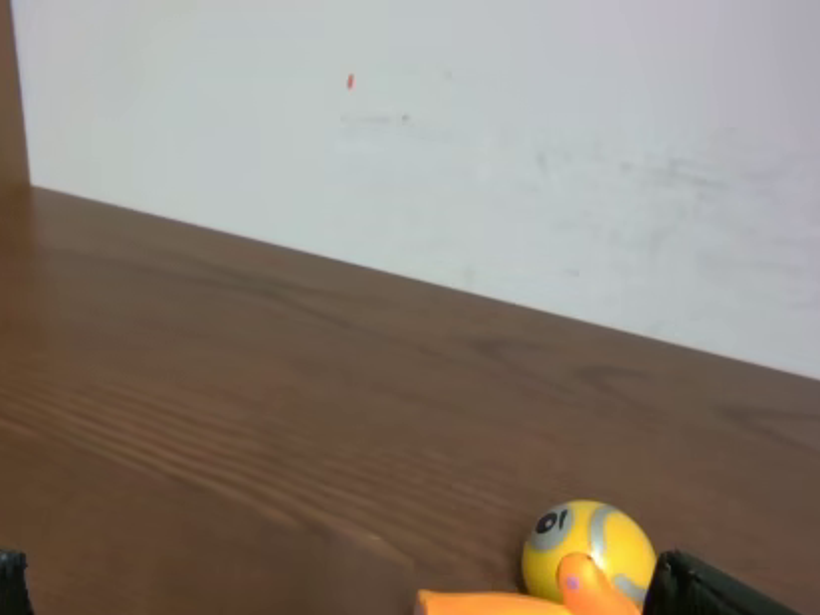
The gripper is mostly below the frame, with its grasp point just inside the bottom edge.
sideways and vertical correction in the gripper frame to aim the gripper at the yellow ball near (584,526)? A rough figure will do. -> Right by 0.11 m and down by 0.12 m.
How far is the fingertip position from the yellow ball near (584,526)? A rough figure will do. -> 0.22 m.
